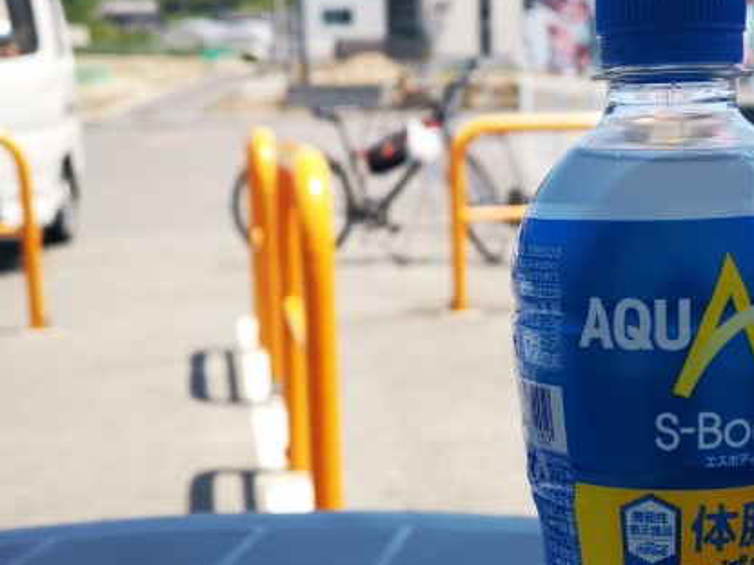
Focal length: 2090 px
Q1. What distance is the blue bottle cap from the camera at?
a: 16.8 in
b: 34.8 in
A1. a

